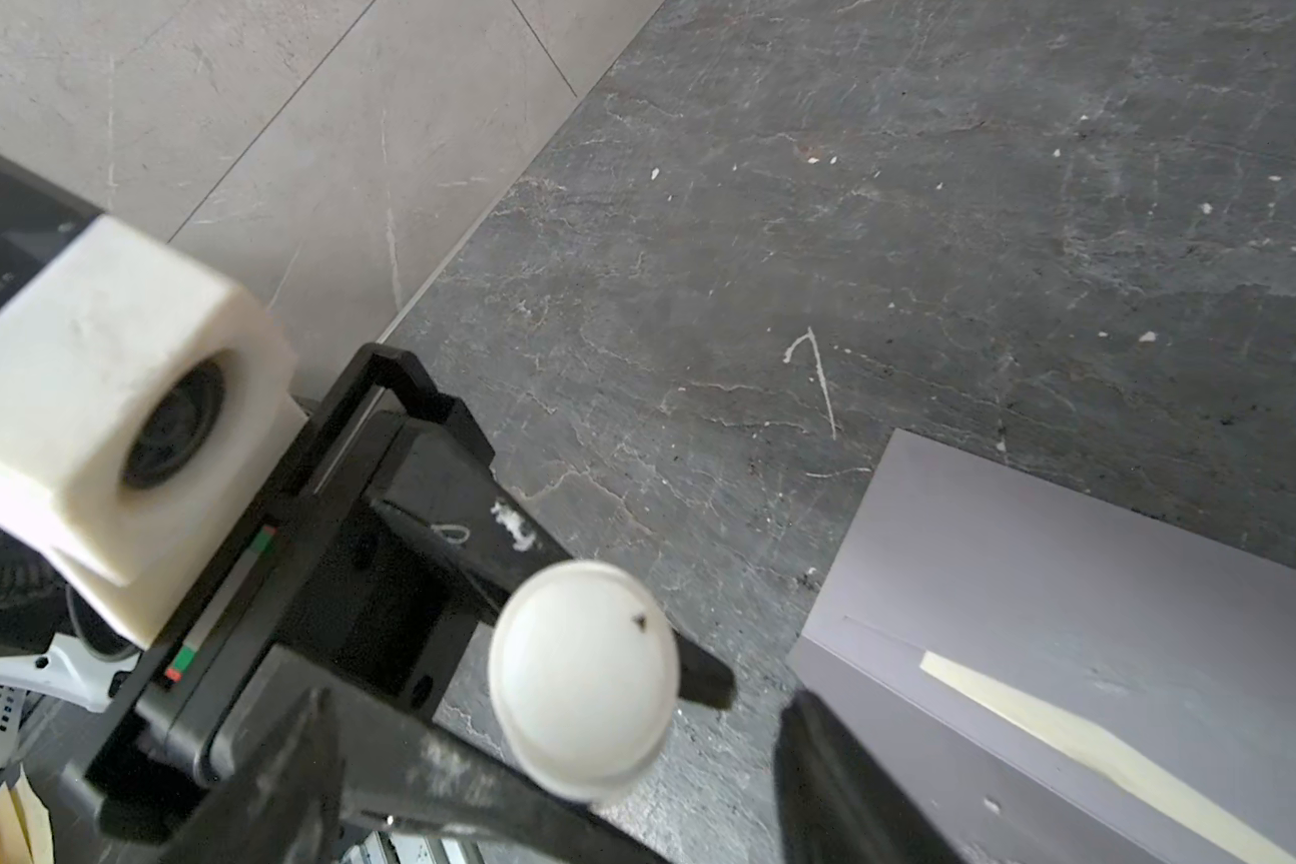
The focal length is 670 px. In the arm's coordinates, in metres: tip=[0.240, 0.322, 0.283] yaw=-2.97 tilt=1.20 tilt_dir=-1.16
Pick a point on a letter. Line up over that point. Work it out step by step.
Letter: at (1128, 775)
Spot straight below the gripper: (552, 719)
Offset right in the picture ~ 0.085 m
Offset up in the picture ~ 0.013 m, ignoring height (the point only appears below the landing spot because of the viewpoint)
Picture right, in the arm's axes = (cos(yaw), sin(yaw)) = (cos(-2.97), sin(-2.97)) = (-0.985, -0.171)
Picture up, in the arm's axes = (-sin(yaw), cos(yaw)) = (0.171, -0.985)
Move = offset right * picture right + offset up * picture up = 0.085 * (-0.985, -0.171) + 0.013 * (0.171, -0.985) = (-0.082, -0.027) m
New position = tip + move = (0.240, 0.322) + (-0.082, -0.027) = (0.158, 0.295) m
Length of the move = sqrt((-0.082)**2 + (-0.027)**2) = 0.086 m
Lined up already (within 0.02 m)? 0.086 >= 0.02, so no
